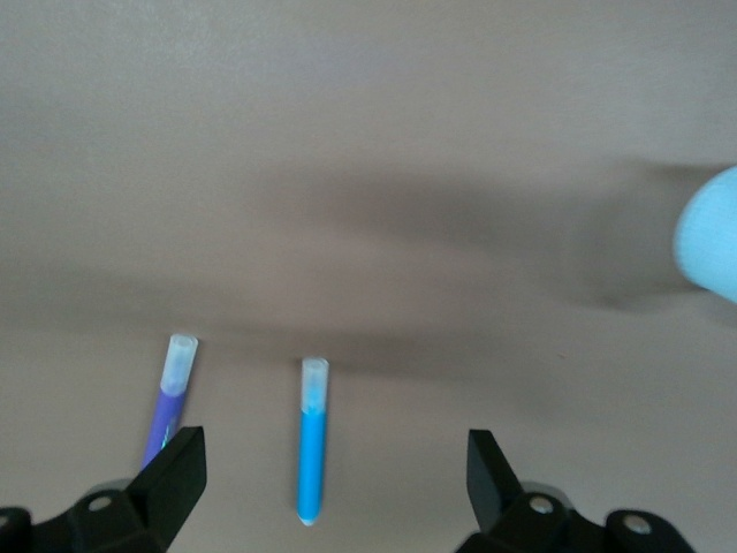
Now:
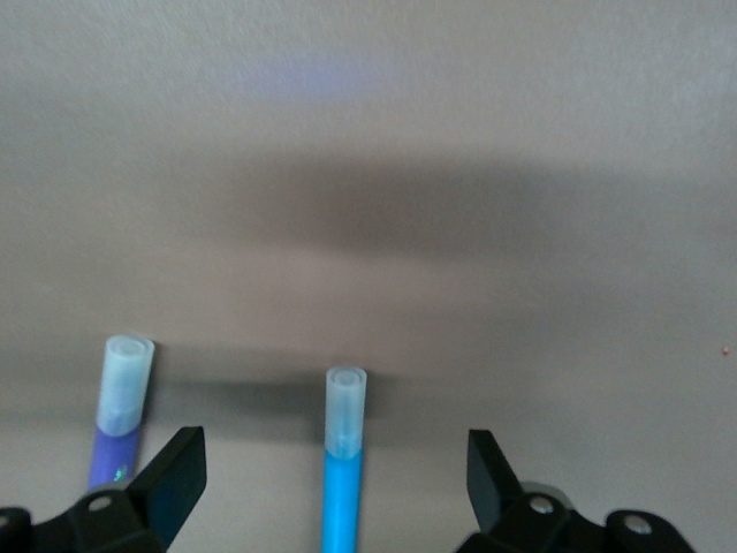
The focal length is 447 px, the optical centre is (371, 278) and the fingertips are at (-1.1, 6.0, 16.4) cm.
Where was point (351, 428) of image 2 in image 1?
[318, 396]
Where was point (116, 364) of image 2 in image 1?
[175, 351]
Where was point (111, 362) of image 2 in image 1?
[172, 349]
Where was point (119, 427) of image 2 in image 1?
[173, 390]
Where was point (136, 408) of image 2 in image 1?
[184, 380]
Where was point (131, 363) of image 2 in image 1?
[184, 351]
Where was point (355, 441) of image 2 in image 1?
[320, 405]
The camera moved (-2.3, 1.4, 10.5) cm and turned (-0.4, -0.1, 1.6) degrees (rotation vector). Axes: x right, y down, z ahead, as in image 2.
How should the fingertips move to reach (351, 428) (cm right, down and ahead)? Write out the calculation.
Match in image 1: (318, 396)
Lens distortion: small
Without the rotation = (318, 396) rotated by (0.4, 0.1, -1.6) degrees = (322, 394)
Disparity in y = 394 − 428 = -34 px
Pixels from centre = 394 − 278 = 116 px
Depth = (focal length × move down − pixels from centre × move ahead) ÷ disparity = (447 × 1.4 − 116 × 10.5) ÷ (-34) = (625.8 − 1218) ÷ (-34) = -592.2 ÷ (-34) = 17.4 cm
Right of the camera = (x − centre x) × depth ÷ focal length = (351 − 371) × 17.4 ÷ 447 = -0.8 cm
Down from the camera = (y − centre y) × depth ÷ focal length = (428 − 278) × 17.4 ÷ 447 = 5.8 cm
Offset = (right, down, depth) − fingertips = (-0.8, 5.8, 17.4) − (-1.1, 6.0, 16.4) = (0.3, -0.2, 1.0) cm
Would closing now pinch that exact spot? maybe
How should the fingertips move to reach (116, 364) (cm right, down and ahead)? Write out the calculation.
Match in image 1: (175, 351)
Lens distortion: small
Without the rotation = (175, 351) rotated by (0.4, 0.1, -1.6) degrees = (178, 353)
Disparity in x = 178 − 116 = 62 px
Pixels from centre = 178 − 371 = -193 px
Depth = (focal length × move right − pixels from centre × move ahead) ÷ disparity = (447 × (-2.3) − (-193) × 10.5) ÷ 62 = (-1028.1 − (-2026.5)) ÷ 62 = 998.4 ÷ 62 = 16.1 cm
Right of the camera = (x − centre x) × depth ÷ focal length = (116 − 371) × 16.1 ÷ 447 = -9.2 cm
Down from the camera = (y − centre y) × depth ÷ focal length = (364 − 278) × 16.1 ÷ 447 = 3.1 cm
Offset = (right, down, depth) − fingertips = (-9.2, 3.1, 16.1) − (-1.1, 6.0, 16.4) = (-8.1, -2.9, -0.3) cm
Would closing now pinch that exact spot? no
